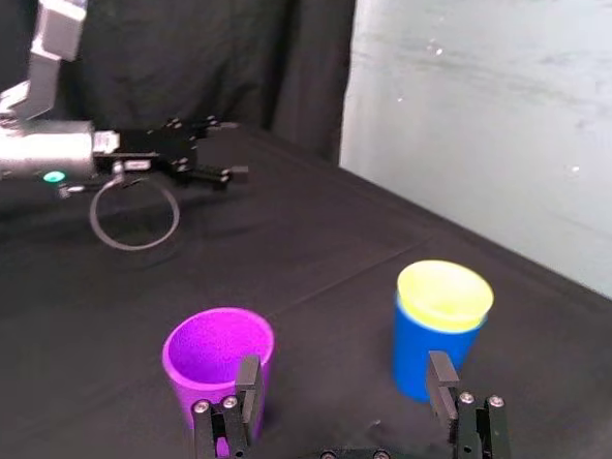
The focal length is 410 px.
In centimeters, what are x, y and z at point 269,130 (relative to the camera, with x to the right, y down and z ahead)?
(-8.7, -23.7, 98.5)

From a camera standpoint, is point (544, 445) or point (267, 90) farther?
point (267, 90)

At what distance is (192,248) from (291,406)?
0.243 meters

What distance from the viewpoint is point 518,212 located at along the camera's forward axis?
74.5 cm

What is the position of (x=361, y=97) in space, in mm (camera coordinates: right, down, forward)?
(137, -325, 1006)

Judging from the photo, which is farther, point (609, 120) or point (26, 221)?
point (609, 120)

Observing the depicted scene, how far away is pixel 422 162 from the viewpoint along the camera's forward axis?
35.48 inches

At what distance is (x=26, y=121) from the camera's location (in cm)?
37.2

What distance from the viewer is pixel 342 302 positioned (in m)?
0.406

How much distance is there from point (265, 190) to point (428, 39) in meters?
0.484

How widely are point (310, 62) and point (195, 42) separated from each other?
0.247m

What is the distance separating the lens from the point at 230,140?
32.32 inches

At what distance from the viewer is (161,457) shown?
26.5cm

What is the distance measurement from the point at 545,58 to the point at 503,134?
0.452 ft

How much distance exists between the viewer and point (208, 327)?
26.9cm

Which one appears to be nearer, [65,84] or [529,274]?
[529,274]

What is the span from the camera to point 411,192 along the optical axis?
95.0cm

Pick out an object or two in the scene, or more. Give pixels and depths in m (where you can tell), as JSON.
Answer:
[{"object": "blue cup", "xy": [427, 350]}, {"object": "purple cup", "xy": [216, 358], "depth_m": 0.281}, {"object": "nested yellow-green cup", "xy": [446, 296], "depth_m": 0.282}]
